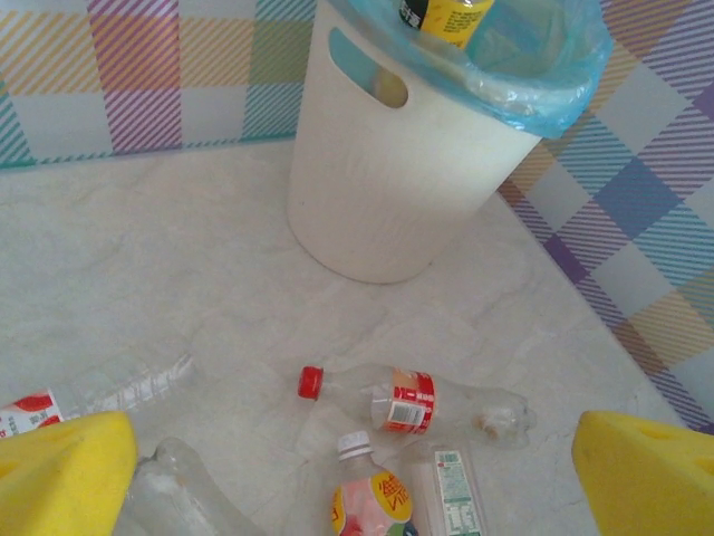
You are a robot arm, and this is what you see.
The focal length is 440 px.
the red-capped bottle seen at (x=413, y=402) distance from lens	413 mm
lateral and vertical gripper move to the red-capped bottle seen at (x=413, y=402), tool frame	right 59 mm and down 222 mm
